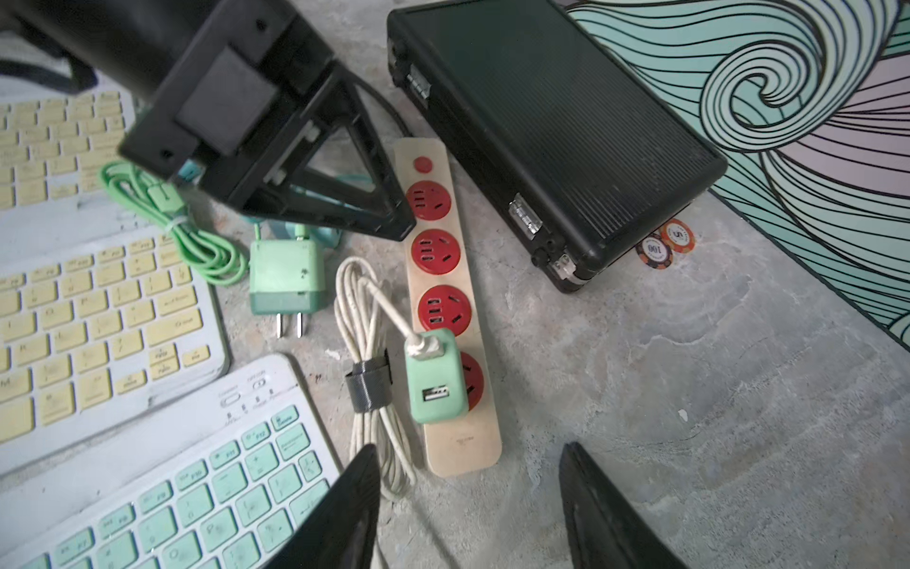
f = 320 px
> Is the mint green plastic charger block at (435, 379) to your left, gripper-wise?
Yes
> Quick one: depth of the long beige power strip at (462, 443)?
0.190m
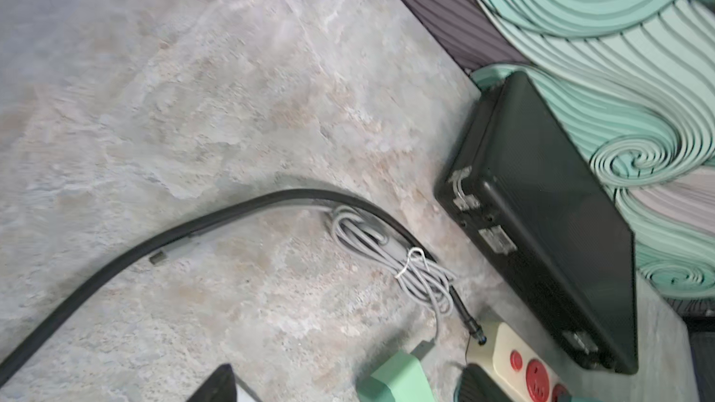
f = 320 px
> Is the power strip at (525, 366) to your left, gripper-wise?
No
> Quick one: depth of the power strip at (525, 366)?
0.302m
